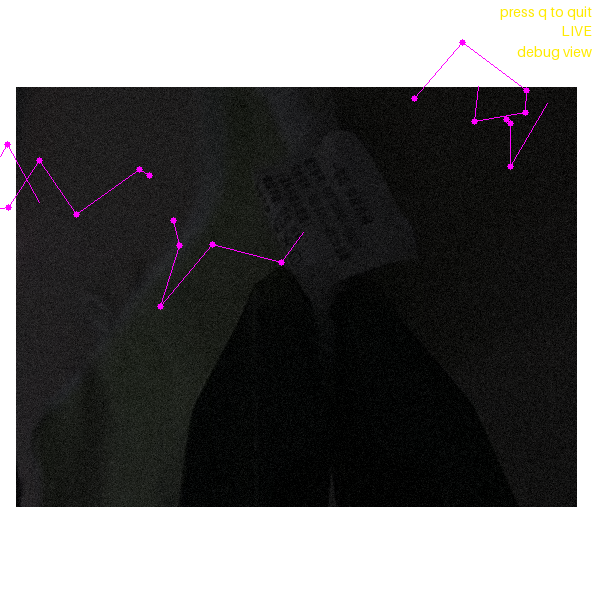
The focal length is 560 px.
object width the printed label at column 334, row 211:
0.7 inches
